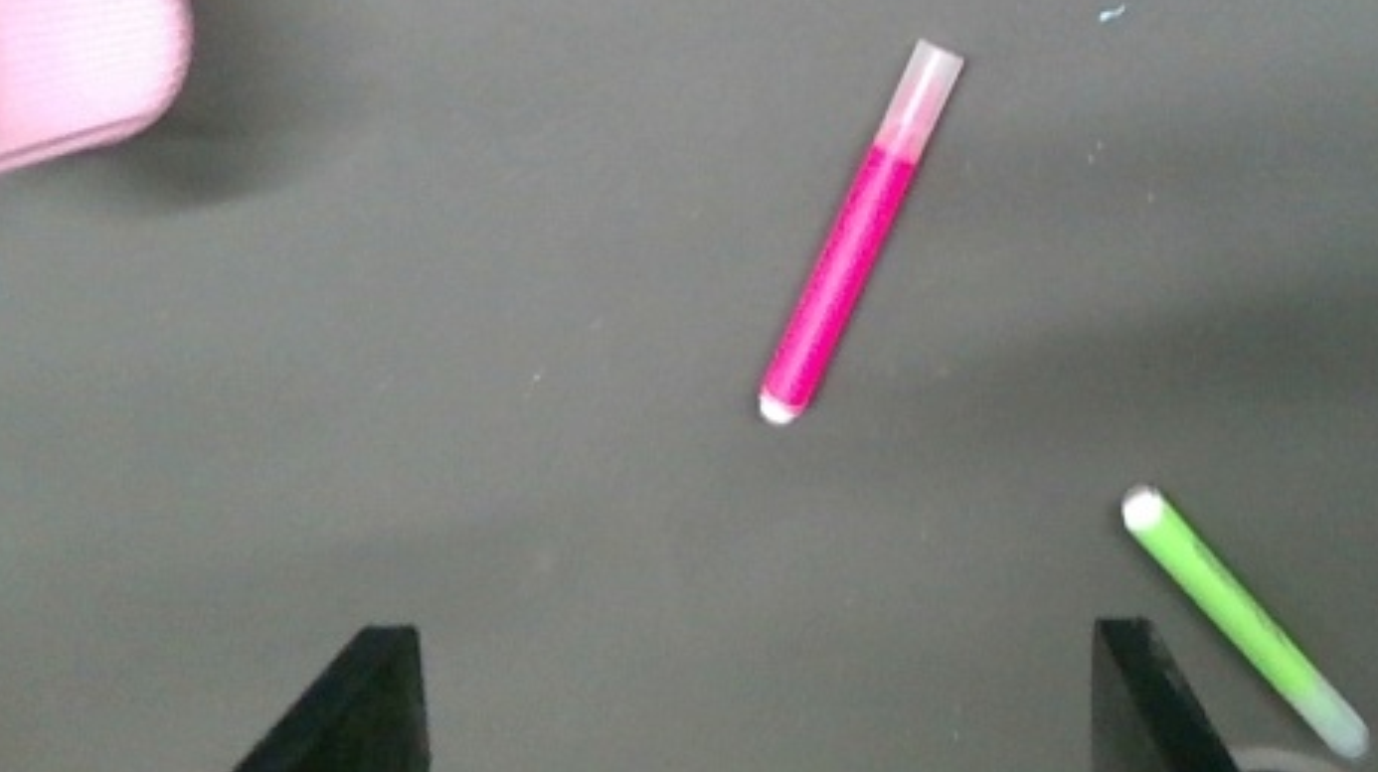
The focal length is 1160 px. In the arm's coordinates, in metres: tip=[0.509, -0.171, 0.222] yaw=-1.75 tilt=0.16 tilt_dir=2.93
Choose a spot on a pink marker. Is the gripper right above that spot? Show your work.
Pink marker: at (857, 269)
Going straight down, the gripper lands at: (806, 288)
Gap right in the image ≈ 0.016 m
Gap up in the image ≈ 0.007 m
Image right, in the arm's axes = (cos(yaw), sin(yaw)) = (cos(-1.75), sin(-1.75)) = (-0.178, -0.984)
Image up, in the arm's axes = (-sin(yaw), cos(yaw)) = (0.984, -0.178)
Move = gap right × image right + gap up × image up = 0.016 × (-0.178, -0.984) + 0.007 × (0.984, -0.178) = (0.004, -0.017) m
Target = tip + move = (0.509, -0.171) + (0.004, -0.017) = (0.513, -0.188) m
Length of the move = √(0.004² + (-0.017)²) = 0.017 m
Lined up (within 0.02 m)? 0.017 < 0.02, so yes
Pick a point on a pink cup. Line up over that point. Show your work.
Pink cup: at (7, 43)
Going straight down, the gripper lands at: (806, 288)
Gap right in the image ≈ -0.189 m
Gap up in the image ≈ 0.089 m
Image right, in the arm's axes = (cos(yaw), sin(yaw)) = (cos(-1.75), sin(-1.75)) = (-0.178, -0.984)
Image up, in the arm's axes = (-sin(yaw), cos(yaw)) = (0.984, -0.178)
Move = gap right × image right + gap up × image up = -0.189 × (-0.178, -0.984) + 0.089 × (0.984, -0.178) = (0.121, 0.170) m
Target = tip + move = (0.509, -0.171) + (0.121, 0.170) = (0.630, -0.001) m
Length of the move = √(0.121² + 0.170²) = 0.209 m
Lined up before moving (within 0.02 m)? 0.209 ≥ 0.02, so no
